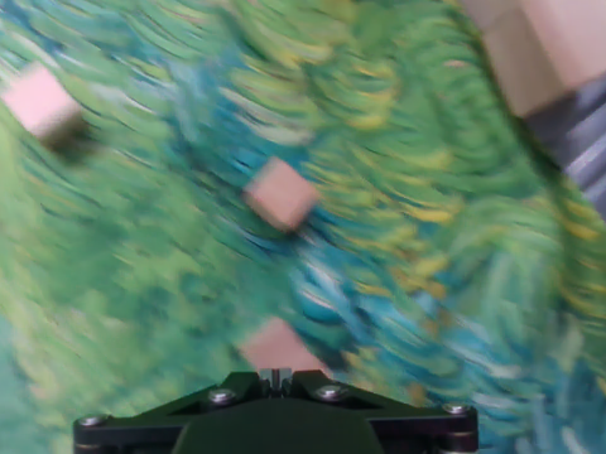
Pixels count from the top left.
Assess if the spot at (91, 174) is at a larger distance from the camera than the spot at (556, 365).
nope

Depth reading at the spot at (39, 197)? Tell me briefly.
About 0.334 m from the camera.

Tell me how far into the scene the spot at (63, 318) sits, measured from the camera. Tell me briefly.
About 0.331 m.

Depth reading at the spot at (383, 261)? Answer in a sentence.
Its depth is about 0.375 m.

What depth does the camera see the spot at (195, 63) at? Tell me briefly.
About 0.361 m from the camera.

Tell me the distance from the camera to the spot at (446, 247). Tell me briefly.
Roughly 0.385 m.

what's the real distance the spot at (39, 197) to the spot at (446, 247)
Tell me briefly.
0.258 m or so.

